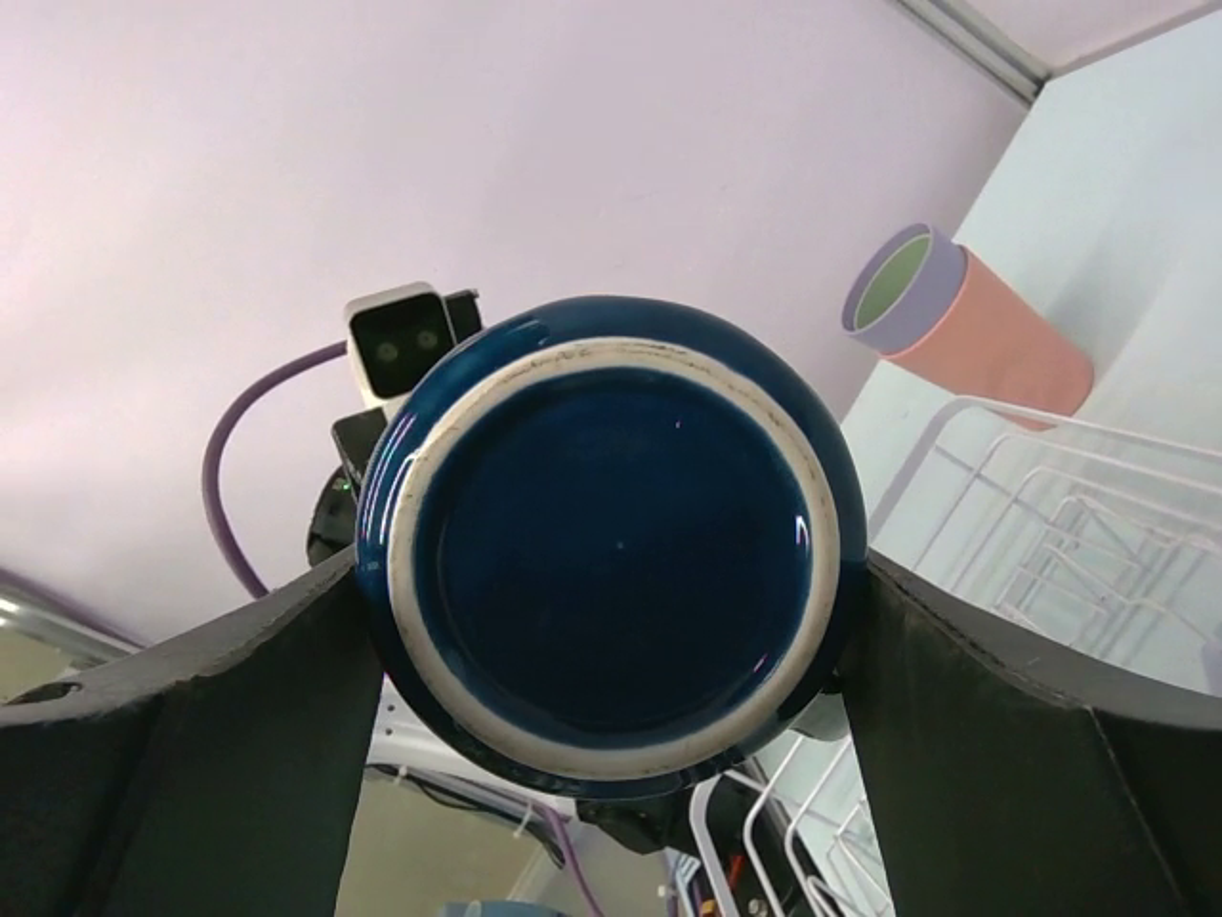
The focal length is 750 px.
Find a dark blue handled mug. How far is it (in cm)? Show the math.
Pixel: (613, 516)
Edge pixels: (377, 641), (846, 453)
Size in pixels = sqrt((846 - 377)^2 + (641 - 453)^2) = 505 px
Physical size ≈ 7.9 cm
Depth = focal length * physical size / size in pixels = 750 * 7.9 / 505 = 11.7 cm
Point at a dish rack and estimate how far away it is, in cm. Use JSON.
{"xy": [1075, 526], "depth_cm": 45.6}
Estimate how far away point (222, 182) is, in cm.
73.4
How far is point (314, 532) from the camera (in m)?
0.363
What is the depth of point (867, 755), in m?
0.120
